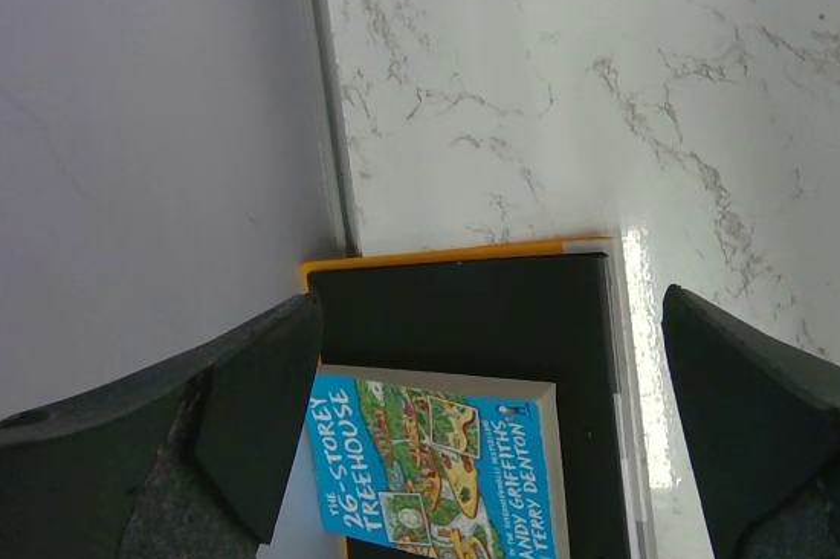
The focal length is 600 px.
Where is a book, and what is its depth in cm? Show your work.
Position in the image: (437, 468)
Opposite edges: (432, 557), (447, 374)
Span in the image = sqrt((447 - 432)**2 + (557 - 374)**2) = 184 px
Actual span ~ 13.4 cm
Depth = focal length * actual span / span in the image = 600 * 13.4 / 184 = 43.7 cm
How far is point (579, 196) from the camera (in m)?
0.397
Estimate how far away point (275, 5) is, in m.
0.469
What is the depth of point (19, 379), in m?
0.272
